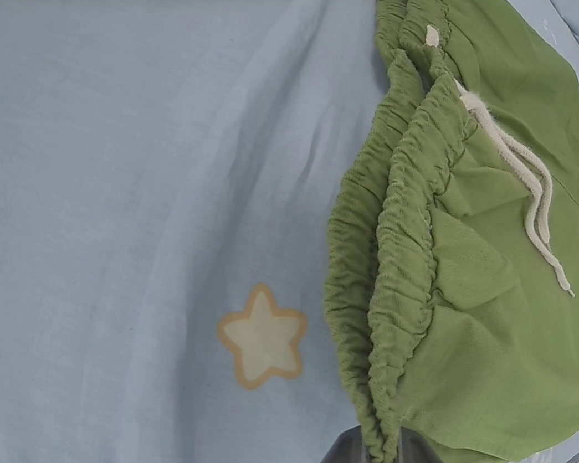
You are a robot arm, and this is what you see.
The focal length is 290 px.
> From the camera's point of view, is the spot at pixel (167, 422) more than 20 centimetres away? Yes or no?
no
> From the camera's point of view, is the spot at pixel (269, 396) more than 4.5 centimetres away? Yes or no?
yes
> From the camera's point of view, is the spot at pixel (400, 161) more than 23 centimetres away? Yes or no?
no
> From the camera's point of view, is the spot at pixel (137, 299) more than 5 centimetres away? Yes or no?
yes
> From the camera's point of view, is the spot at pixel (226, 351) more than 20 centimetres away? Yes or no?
no
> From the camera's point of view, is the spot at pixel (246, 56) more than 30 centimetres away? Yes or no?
no
